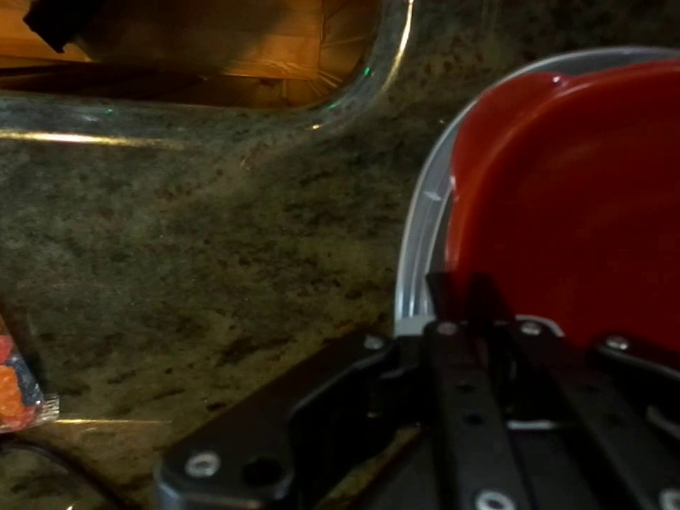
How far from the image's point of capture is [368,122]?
9.64 inches

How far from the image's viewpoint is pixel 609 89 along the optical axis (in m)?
0.14

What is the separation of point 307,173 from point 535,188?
0.12 metres

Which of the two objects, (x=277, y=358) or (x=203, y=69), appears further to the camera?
(x=203, y=69)

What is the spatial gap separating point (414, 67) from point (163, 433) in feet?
0.78

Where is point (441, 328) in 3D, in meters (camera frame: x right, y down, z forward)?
(0.025, 0.018, 0.128)

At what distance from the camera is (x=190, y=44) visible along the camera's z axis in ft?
3.32

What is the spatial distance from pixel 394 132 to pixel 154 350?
16.7 centimetres

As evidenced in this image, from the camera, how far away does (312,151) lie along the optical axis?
0.811 feet

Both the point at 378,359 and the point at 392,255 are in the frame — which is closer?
the point at 378,359

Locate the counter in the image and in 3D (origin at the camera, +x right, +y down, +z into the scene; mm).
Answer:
[188, 269], at (-76, 7, 263)

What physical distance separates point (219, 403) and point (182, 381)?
0.080 feet

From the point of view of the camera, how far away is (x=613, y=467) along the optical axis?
0.07 meters

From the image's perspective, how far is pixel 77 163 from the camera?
9.44 inches

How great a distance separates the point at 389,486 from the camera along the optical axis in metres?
0.08

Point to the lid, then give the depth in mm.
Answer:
(633, 212), 160 mm

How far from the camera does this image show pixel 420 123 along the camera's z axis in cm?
24.7

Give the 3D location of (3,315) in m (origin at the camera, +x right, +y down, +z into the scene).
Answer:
(-0.165, 0.030, 0.262)

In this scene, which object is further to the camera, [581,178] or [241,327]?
[241,327]
